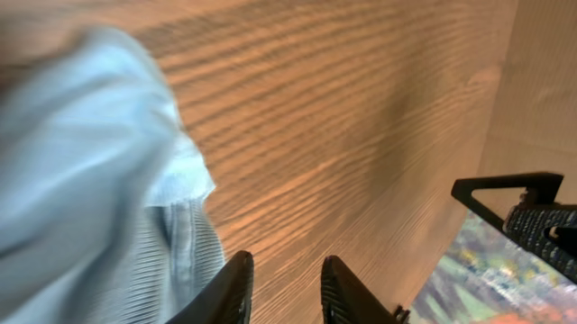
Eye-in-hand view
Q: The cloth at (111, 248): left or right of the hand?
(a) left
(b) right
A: a
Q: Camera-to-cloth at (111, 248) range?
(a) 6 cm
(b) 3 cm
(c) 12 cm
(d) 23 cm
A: c
